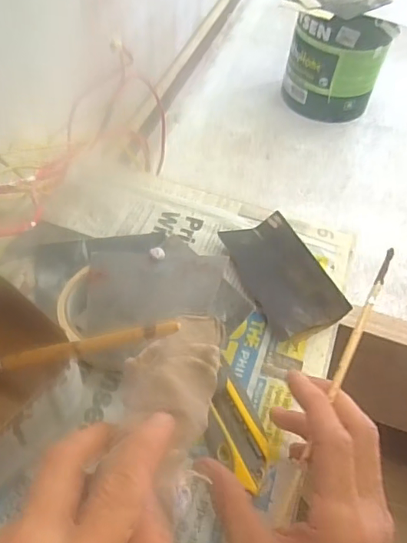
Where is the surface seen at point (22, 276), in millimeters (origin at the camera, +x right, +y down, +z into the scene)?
(-155, 4, 424)

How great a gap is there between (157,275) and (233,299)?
61 mm

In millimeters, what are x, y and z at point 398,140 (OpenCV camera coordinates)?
(361, -244, 959)

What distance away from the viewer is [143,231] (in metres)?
0.470

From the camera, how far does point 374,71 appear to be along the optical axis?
3.003ft

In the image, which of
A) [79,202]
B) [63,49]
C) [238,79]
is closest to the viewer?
[79,202]

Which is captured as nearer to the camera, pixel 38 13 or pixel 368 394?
pixel 38 13

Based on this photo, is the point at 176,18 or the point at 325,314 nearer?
the point at 325,314

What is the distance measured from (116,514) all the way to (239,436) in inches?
5.85

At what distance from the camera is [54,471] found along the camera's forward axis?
0.225 metres

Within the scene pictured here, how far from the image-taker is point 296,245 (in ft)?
1.470

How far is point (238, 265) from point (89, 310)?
141mm

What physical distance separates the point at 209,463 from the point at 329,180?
657 millimetres

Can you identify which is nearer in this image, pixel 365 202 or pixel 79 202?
pixel 79 202

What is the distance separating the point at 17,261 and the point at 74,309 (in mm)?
93

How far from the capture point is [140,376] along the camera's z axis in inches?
10.71

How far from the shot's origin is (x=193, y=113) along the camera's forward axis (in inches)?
37.67

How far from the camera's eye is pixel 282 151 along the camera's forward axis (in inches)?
35.66

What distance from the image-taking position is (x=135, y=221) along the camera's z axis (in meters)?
0.476

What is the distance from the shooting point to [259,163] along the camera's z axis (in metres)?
0.881

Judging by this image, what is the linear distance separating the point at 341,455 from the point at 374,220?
60.2cm

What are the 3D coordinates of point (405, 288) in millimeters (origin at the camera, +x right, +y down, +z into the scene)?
(287, 24, 736)

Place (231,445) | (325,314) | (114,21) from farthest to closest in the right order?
(114,21)
(325,314)
(231,445)
